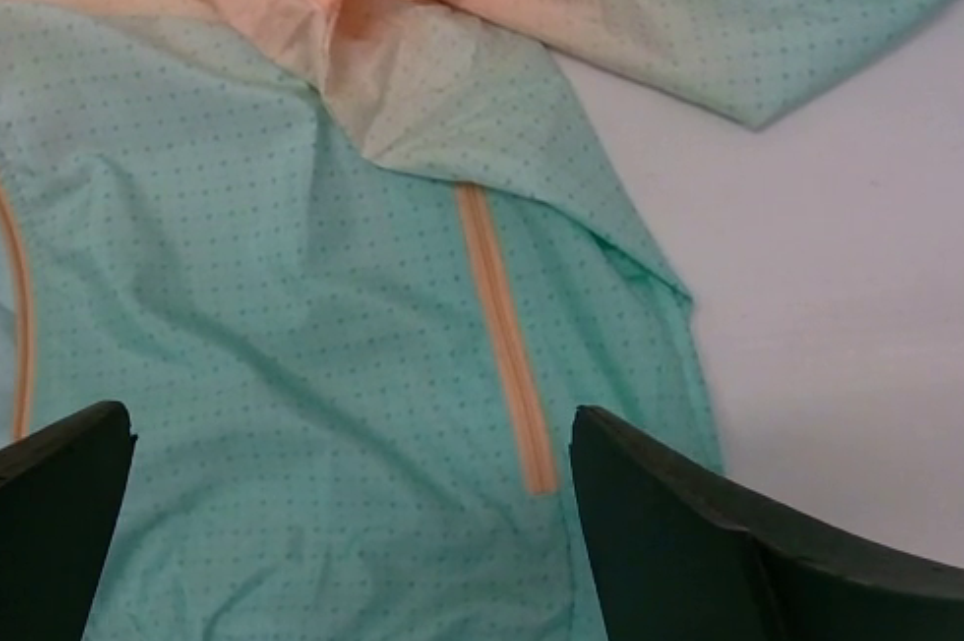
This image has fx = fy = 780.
How far is the teal fabric @ (345,610) from me, looking through this camera, in centimetres? Just the number.
=> 26.1
what's the side-to-side gap from the fingers to the teal fabric @ (345,610)
Report lengths in centimetres. Just the number. Count right as positive.
=> -0.5
